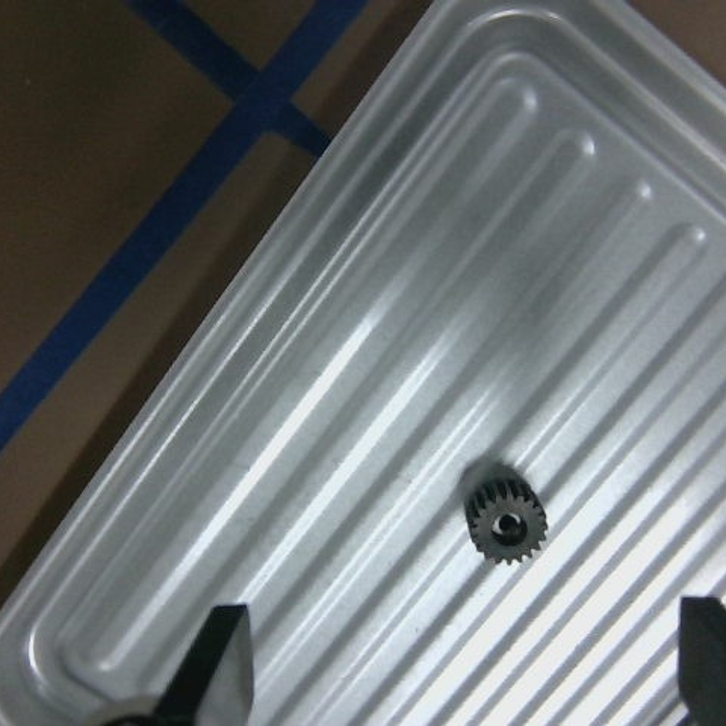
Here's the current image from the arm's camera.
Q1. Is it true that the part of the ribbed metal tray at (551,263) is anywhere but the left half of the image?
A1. yes

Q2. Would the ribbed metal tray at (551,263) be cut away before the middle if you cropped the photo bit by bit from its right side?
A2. yes

